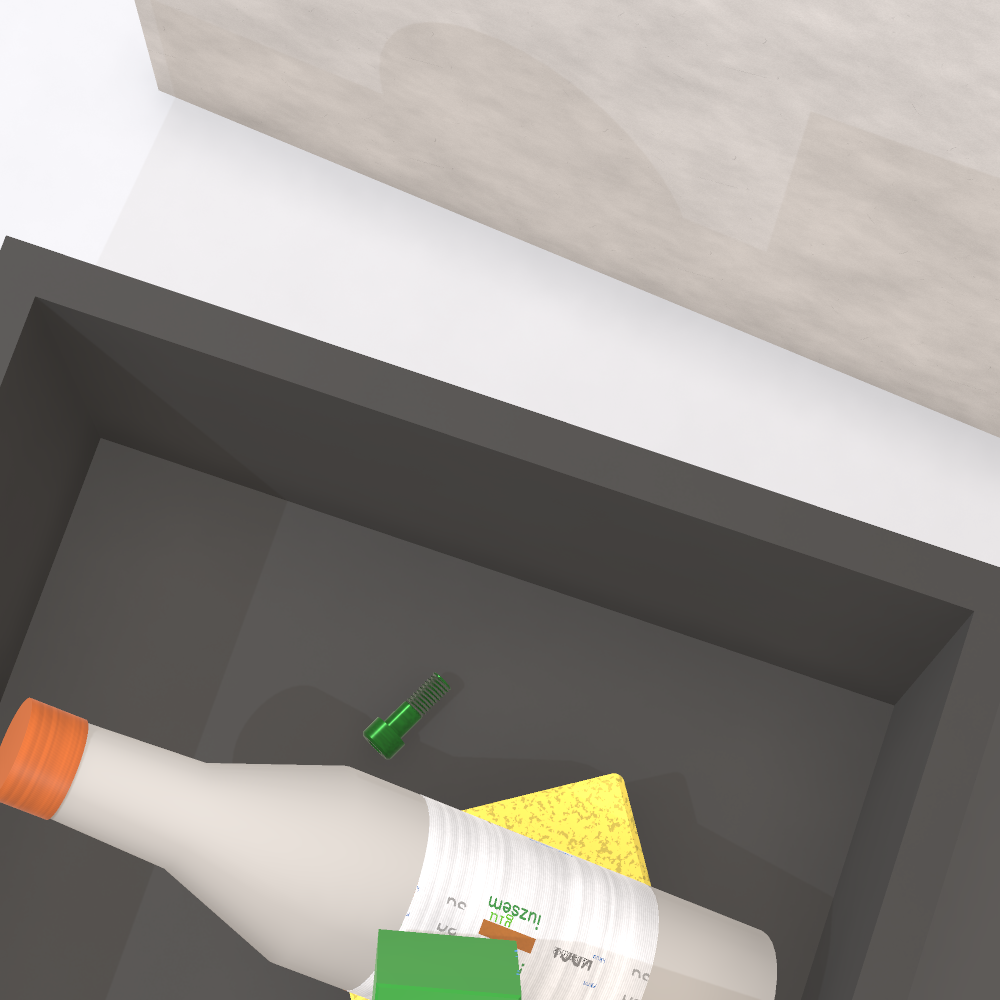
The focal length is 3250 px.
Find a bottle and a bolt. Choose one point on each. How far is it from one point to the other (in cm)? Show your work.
Bottle: at (373, 869), depth ≈ 90.5 cm
Bolt: at (404, 717), depth ≈ 103.3 cm
Offset across the image ≈ 3.4 cm
Depth offset = 103.3 - 90.5 = 12.8 cm
Total distance = √(offset across the image² + depth offset²) = √(3.4² + 12.8²) = 13.2 cm
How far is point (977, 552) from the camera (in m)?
1.82
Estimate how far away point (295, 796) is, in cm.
91.0
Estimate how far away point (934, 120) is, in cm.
143.1
